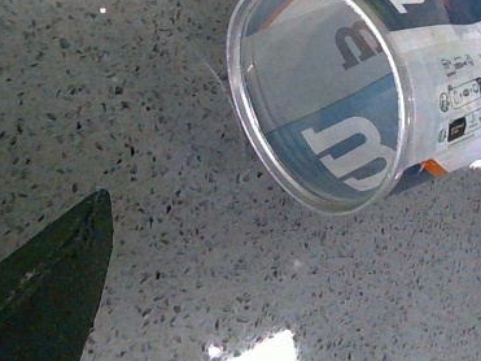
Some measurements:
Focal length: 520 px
(1) What left-right and up-down translation of the end effector aligns it with the can located at (394, 65), leaving depth alone?
Solution: 2.4cm to the right / 1.0cm up
(2) What is the depth gap between the gripper fingertips and the can located at (394, 65), along the approach direction only?
Solution: about 4.6cm
